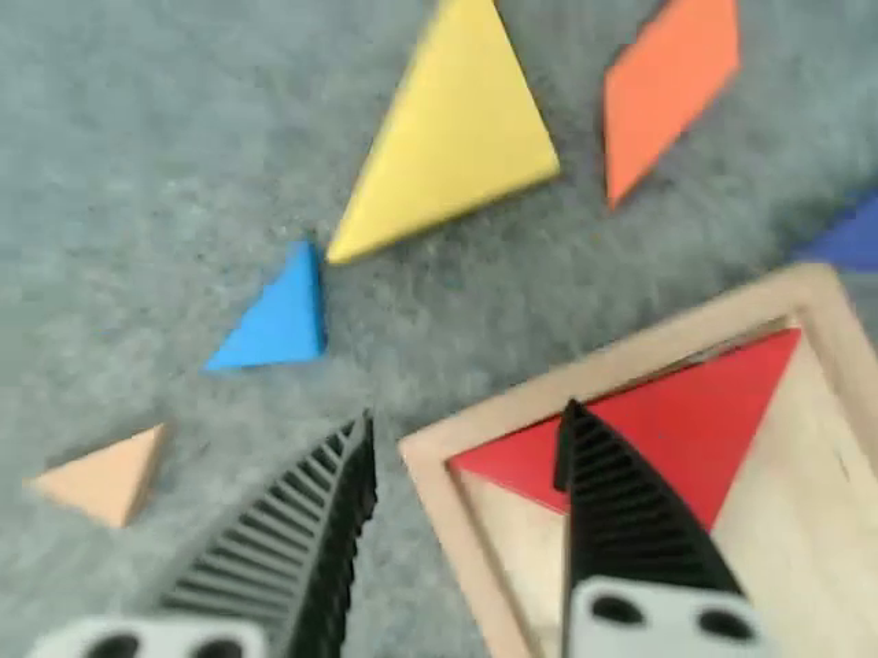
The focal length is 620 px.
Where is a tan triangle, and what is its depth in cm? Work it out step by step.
Pixel: (109, 476)
Edges: (95, 451), (126, 525)
Size in the image = sqrt((126 - 95)^2 + (525 - 451)^2) = 80 px
True size: about 2.2 cm
Distance from the camera = focal length * true size / size in the image = 620 * 2.2 / 80 = 17.1 cm
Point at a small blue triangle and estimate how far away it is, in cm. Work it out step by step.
Pixel: (275, 322)
Edges: (255, 302), (323, 351)
Size in the image = sqrt((323 - 255)^2 + (351 - 302)^2) = 84 px
True size: about 1.9 cm
Distance from the camera = focal length * true size / size in the image = 620 * 1.9 / 84 = 14.0 cm
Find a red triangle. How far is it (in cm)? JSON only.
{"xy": [686, 410], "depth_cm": 13.3}
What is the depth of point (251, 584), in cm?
8.1
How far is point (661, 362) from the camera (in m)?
0.13
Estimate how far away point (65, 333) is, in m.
0.17
